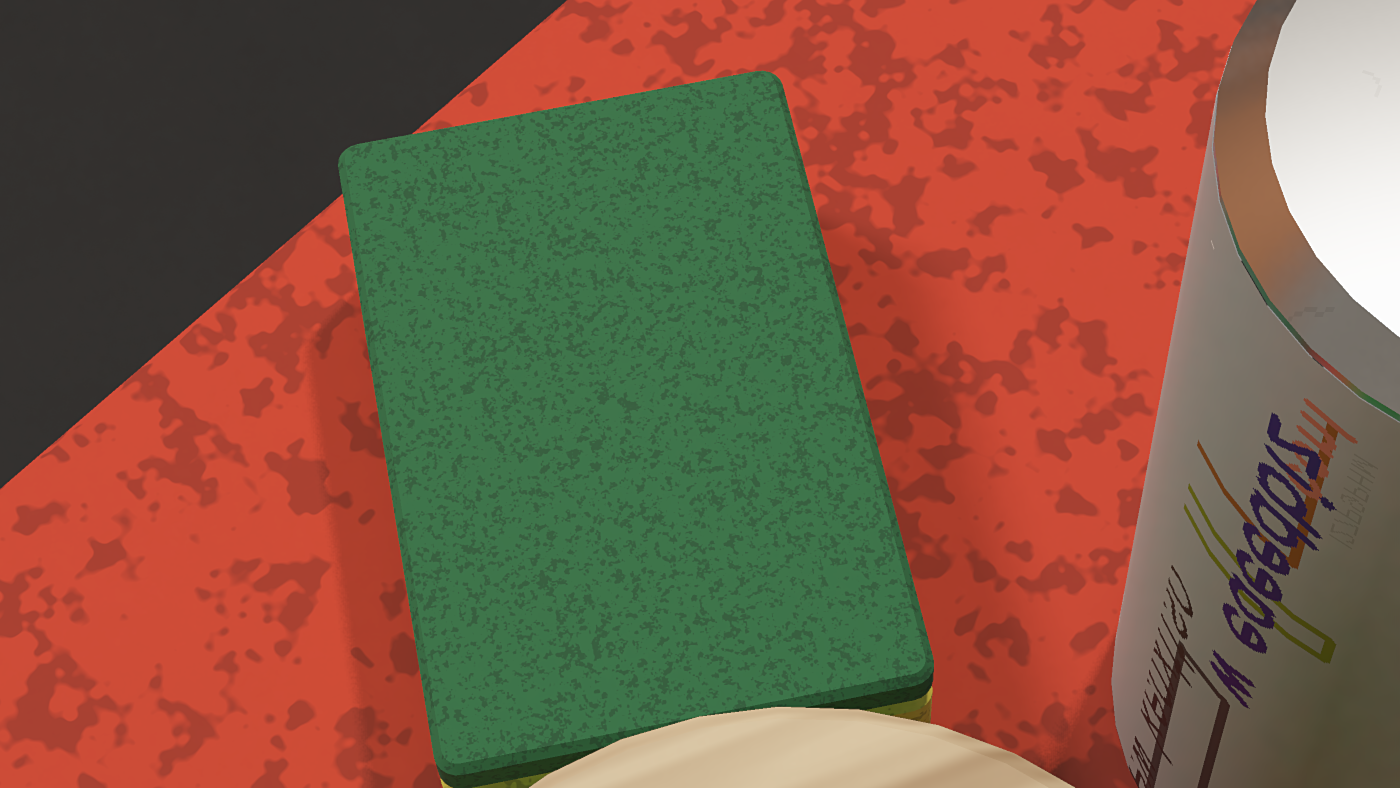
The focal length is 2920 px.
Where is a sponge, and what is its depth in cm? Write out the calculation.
Position in the image: (624, 429)
Edge pixels: (388, 470), (863, 394)
Apparent span = sqrt((863 - 388)^2 + (470 - 394)^2) = 481 px
Actual span: about 5.8 cm
Distance from the camera = focal length * actual span / apparent span = 2920 * 5.8 / 481 = 35.2 cm
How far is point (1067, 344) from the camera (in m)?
0.386
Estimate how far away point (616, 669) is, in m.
0.333
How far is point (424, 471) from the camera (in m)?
0.347
